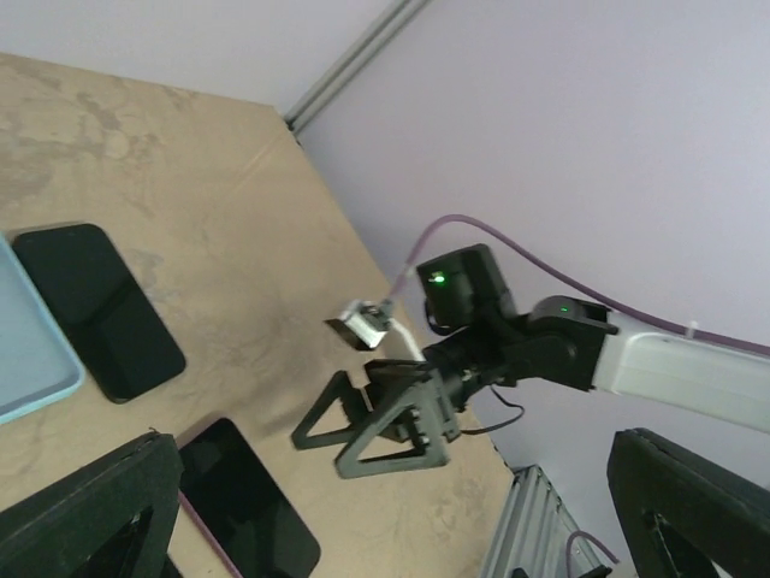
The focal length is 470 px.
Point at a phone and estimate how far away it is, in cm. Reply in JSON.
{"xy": [242, 511], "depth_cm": 36.0}
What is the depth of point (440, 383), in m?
0.354
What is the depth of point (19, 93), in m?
0.414
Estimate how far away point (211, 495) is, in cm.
34.8
